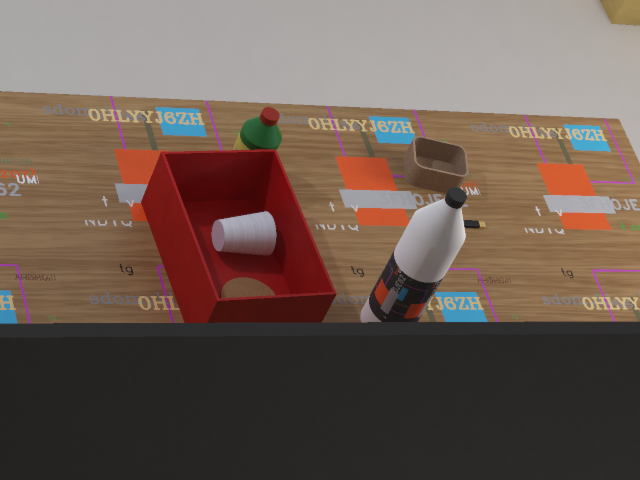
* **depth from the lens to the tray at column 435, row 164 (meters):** 3.61
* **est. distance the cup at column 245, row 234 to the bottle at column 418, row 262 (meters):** 0.29
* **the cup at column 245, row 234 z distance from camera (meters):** 3.26
